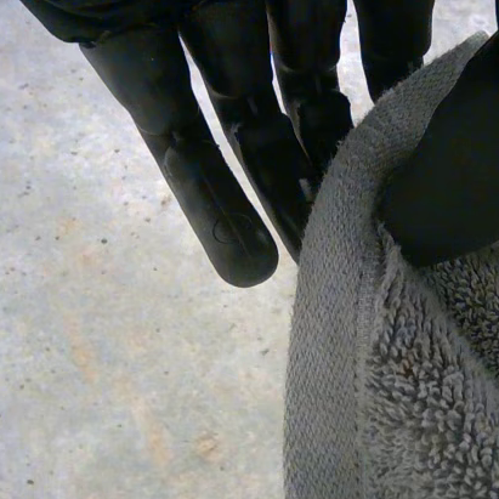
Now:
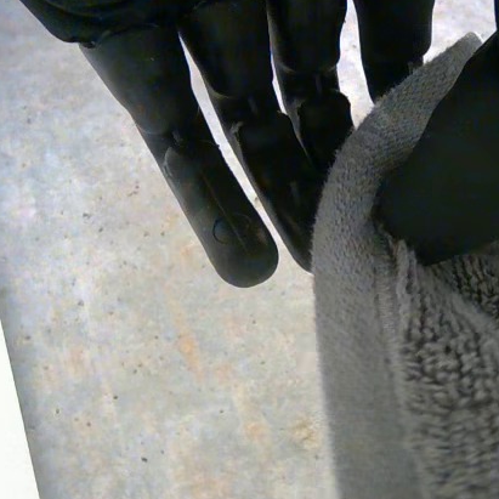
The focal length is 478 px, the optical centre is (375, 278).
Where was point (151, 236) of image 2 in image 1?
[43, 240]
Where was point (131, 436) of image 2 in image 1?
[15, 457]
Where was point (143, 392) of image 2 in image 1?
[31, 409]
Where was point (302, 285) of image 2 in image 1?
[210, 292]
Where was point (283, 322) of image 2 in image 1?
[189, 330]
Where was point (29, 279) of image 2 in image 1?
out of view
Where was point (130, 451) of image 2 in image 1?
[14, 473]
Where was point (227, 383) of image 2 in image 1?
[127, 395]
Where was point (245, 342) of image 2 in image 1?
[148, 352]
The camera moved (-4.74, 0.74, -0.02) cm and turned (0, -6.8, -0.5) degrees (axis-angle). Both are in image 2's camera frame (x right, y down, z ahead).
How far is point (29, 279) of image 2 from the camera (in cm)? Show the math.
In image 1: out of view, so can't triangulate
Depth by eye ≈ 68.4 cm
